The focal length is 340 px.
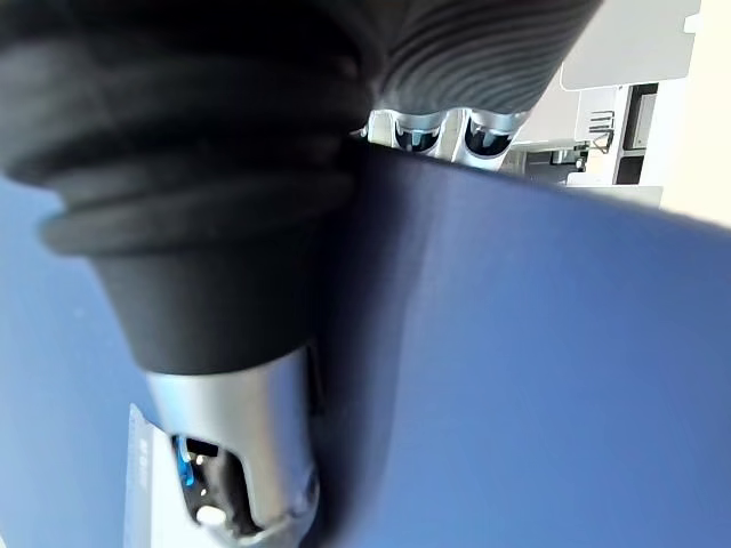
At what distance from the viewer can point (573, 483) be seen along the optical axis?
0.233 ft

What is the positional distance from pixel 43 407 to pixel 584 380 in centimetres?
18.9

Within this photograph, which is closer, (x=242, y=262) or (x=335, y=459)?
(x=242, y=262)

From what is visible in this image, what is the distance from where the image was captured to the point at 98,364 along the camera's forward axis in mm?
116

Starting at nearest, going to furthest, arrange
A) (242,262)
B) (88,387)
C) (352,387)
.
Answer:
(242,262) → (352,387) → (88,387)

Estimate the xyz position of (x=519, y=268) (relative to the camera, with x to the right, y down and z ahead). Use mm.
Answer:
(36, -4, 76)

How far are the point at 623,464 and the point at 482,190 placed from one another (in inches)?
2.58

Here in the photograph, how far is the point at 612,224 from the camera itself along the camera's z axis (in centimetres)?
6.6

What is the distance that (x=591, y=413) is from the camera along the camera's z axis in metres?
0.073

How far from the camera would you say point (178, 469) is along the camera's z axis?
0.274 feet

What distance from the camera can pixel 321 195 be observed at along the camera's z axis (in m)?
0.064

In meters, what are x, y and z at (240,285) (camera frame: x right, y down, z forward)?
(-0.021, 0.000, 0.064)

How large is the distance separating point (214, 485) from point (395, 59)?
11.6cm

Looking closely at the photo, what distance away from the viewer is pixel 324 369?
0.087 metres

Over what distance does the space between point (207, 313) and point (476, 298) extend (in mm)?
58

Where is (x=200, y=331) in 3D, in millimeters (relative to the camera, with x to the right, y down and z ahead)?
(-30, 9, 67)

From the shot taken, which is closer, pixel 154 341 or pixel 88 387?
pixel 154 341

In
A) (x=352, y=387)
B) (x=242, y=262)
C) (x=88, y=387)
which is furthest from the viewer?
(x=88, y=387)

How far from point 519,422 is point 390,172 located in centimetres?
6.0

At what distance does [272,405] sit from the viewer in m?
0.077

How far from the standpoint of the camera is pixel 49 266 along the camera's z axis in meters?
0.113

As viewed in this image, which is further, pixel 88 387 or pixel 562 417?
pixel 88 387

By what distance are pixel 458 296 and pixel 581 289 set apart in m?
0.025
